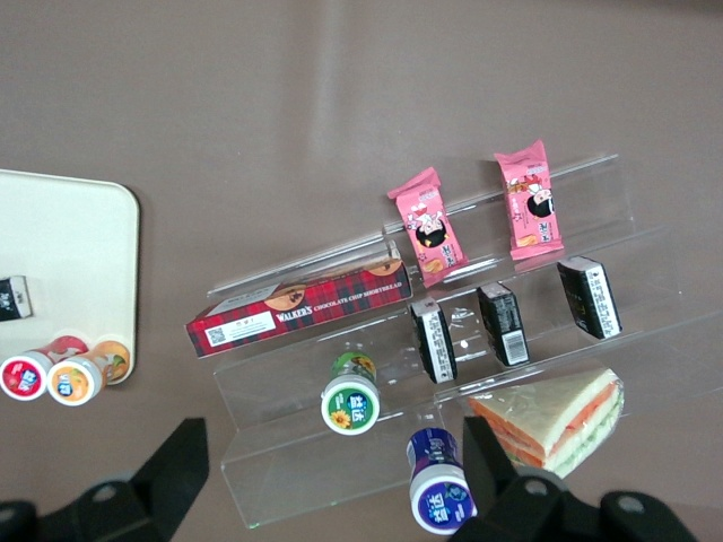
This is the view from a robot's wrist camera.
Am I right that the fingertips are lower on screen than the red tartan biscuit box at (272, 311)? Yes.
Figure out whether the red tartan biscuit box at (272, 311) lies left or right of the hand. I'd say left.
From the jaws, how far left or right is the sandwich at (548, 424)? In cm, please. Close to 14.9 centimetres to the right.
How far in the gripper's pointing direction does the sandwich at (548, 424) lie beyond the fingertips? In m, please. Roughly 0.170 metres ahead of the tips.
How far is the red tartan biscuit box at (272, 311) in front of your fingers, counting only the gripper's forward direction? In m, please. About 0.298 metres along the axis.
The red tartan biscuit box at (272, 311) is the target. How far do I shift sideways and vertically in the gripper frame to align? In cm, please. Move 9.0 centimetres to the left and 2.6 centimetres down.
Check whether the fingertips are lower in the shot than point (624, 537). No.
